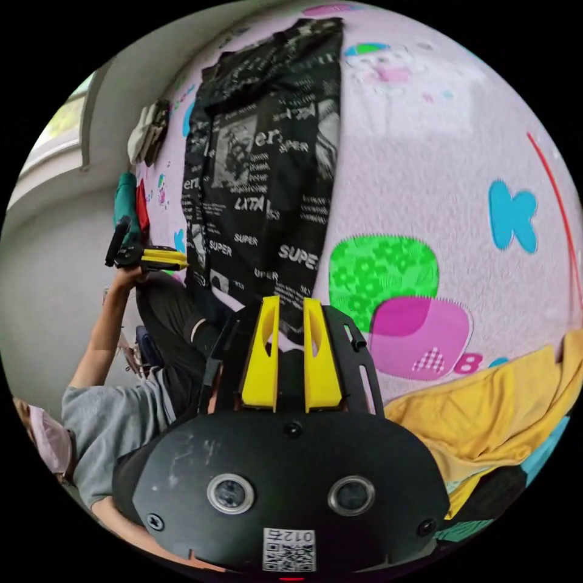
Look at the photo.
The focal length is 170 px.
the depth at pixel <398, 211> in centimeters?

15.8

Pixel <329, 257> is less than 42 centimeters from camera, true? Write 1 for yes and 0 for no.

1

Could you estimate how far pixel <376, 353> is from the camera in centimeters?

23.9

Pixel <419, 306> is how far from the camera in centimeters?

18.0

